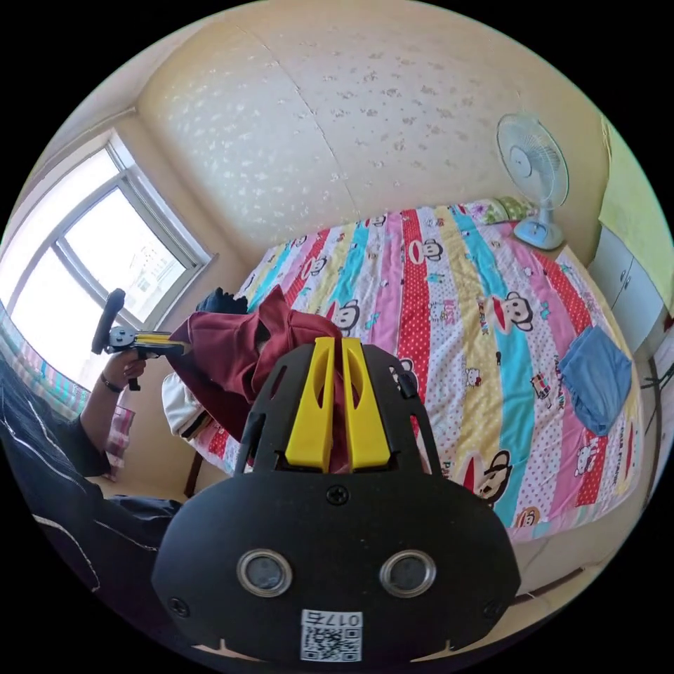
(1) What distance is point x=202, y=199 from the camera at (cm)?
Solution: 134.2cm
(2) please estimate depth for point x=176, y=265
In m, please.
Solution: 1.476m
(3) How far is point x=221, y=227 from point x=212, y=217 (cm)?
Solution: 14.4cm
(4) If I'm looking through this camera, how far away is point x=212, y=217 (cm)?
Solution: 152.4cm
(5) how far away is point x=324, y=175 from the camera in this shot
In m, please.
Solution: 1.081m
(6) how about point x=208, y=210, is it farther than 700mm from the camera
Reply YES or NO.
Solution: YES
